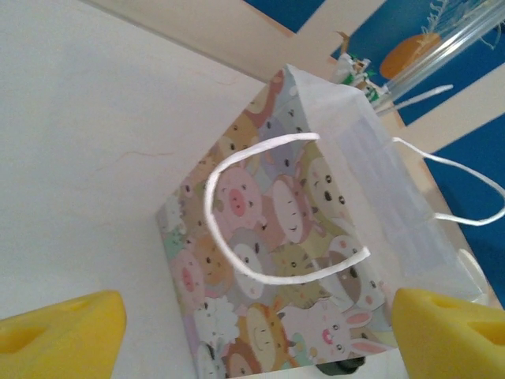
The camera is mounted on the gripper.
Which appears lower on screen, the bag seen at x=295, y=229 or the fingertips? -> The fingertips are lower in the camera image.
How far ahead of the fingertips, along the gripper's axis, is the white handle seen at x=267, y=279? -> About 7.0 centimetres.
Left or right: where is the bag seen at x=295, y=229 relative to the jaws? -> Hmm, right.
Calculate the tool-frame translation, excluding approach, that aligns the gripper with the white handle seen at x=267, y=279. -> Go 0.6 centimetres to the right and 5.3 centimetres down.
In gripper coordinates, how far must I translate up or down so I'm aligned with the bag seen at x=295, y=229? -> The gripper's vertical error to the bag seen at x=295, y=229, expressed in its own frame, is 6.2 centimetres down.
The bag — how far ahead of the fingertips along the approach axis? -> 13.6 centimetres ahead.
